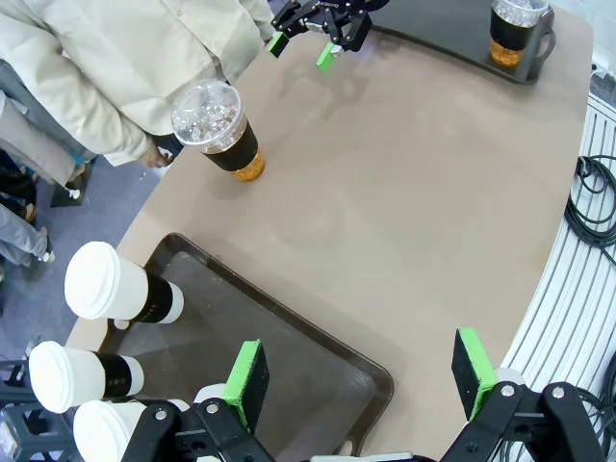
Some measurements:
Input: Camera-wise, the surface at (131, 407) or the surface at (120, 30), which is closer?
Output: the surface at (131, 407)
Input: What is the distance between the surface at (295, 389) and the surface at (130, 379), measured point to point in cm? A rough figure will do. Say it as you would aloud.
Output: twenty-four centimetres
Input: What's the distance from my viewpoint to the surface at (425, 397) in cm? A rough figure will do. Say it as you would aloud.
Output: thirty-eight centimetres
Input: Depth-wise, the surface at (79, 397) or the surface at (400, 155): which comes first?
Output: the surface at (79, 397)
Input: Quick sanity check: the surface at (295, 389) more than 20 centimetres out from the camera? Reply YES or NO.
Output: YES
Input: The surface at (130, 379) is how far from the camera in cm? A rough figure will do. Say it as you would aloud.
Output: forty-three centimetres
